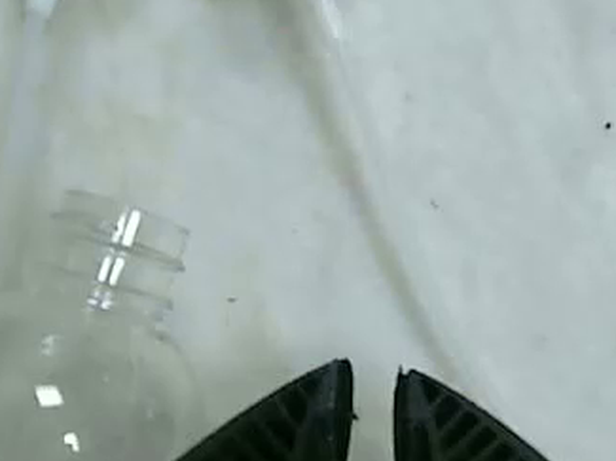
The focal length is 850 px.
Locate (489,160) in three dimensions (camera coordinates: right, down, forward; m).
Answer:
(0.035, -0.013, 0.161)

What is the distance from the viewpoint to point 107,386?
0.532 ft

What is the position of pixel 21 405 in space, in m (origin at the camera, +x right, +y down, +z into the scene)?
(-0.052, 0.032, 0.164)

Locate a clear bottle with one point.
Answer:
(118, 247)

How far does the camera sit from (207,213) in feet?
0.551

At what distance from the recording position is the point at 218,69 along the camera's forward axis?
0.570 ft

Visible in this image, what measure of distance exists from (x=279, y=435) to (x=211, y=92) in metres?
0.079

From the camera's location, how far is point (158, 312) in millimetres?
163

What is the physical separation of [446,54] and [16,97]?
0.084 metres

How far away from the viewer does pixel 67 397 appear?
163 mm

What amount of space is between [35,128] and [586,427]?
11.9cm

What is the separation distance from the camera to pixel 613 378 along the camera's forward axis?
0.488 ft

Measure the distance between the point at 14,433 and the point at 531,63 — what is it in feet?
0.392

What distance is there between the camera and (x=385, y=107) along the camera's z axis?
0.547 ft

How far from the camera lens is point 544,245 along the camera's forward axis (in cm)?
15.6
